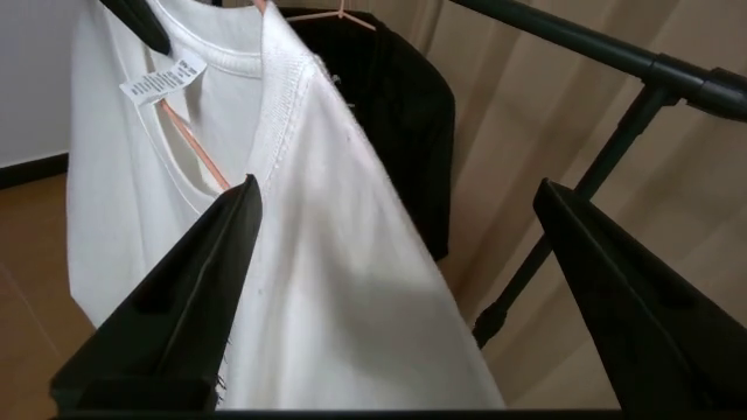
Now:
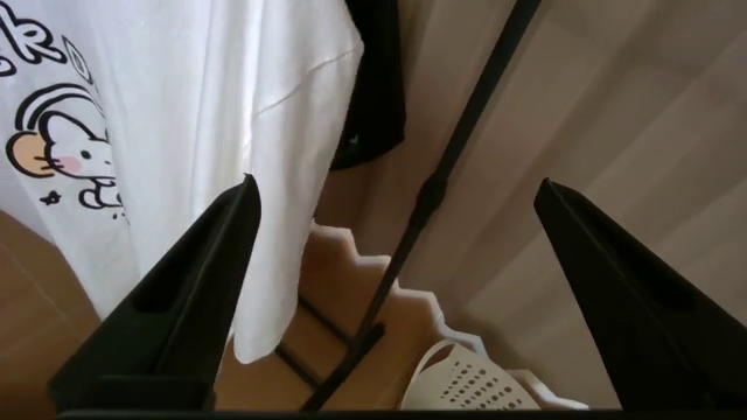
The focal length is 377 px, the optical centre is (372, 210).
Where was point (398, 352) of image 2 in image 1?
out of view
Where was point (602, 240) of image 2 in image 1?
on the gripper
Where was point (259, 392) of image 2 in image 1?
out of view
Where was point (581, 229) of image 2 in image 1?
on the gripper
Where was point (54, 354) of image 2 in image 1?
out of view
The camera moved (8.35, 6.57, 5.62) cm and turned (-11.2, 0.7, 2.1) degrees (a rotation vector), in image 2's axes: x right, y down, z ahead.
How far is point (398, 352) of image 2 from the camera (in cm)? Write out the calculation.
Same point in image 1: out of view, so can't triangulate
Estimated depth ≈ 118.5 cm
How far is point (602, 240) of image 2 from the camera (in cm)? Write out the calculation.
Same point in image 1: it moves with the camera, so can't triangulate
Estimated depth ≈ 11.3 cm
